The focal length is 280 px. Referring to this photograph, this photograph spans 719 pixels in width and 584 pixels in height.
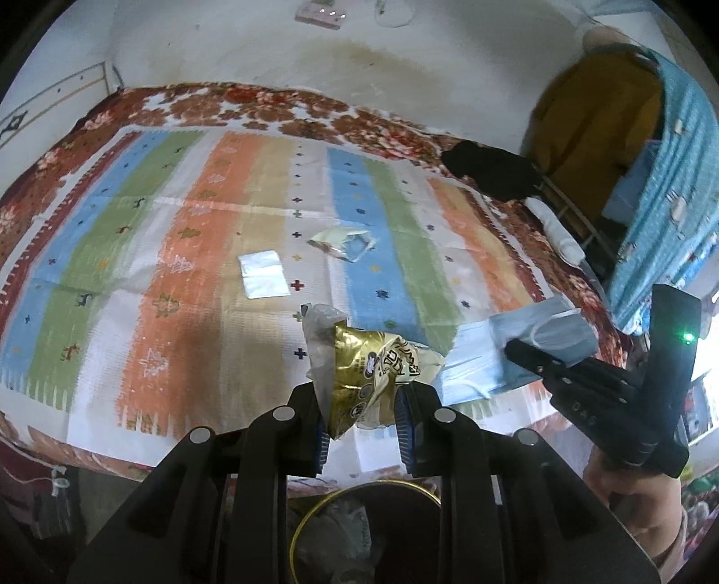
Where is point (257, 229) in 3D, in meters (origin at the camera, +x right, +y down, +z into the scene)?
(-0.188, -0.120, 0.453)

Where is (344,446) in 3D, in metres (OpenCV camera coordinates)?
(-0.021, 0.169, 0.280)

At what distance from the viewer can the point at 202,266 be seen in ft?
1.196

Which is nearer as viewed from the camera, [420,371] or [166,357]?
[420,371]

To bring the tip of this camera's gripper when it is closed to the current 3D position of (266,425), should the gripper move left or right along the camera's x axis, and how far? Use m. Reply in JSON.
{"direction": "left", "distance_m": 0.027}

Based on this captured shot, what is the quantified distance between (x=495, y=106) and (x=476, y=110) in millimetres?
114

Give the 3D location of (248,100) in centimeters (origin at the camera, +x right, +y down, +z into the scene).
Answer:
(-44.4, -75.9, 79.7)

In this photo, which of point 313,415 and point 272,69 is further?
point 272,69

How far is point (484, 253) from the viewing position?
686 mm

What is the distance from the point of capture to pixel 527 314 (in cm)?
18.0

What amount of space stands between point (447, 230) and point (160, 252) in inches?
25.67

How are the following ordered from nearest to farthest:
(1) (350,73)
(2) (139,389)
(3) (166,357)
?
(2) (139,389)
(3) (166,357)
(1) (350,73)

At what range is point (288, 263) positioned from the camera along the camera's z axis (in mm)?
430

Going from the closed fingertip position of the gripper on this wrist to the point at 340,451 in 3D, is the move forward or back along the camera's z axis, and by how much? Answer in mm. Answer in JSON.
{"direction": "forward", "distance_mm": 145}

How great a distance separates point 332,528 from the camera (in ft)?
1.194

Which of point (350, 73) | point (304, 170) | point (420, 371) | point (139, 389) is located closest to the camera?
point (420, 371)

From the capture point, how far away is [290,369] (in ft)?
1.051

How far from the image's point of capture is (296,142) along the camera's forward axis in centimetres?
72.8

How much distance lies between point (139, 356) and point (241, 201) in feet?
1.154

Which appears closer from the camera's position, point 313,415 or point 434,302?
point 313,415

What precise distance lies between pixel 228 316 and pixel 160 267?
5.75 inches

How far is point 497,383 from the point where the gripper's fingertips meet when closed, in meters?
0.112

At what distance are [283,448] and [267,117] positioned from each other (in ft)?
3.342

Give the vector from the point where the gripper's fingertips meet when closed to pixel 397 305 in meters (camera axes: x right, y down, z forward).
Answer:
(0.057, -0.021, 0.325)

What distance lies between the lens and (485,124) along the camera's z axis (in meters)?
1.079

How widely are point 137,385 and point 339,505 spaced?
1.372 feet

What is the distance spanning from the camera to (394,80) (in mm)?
897
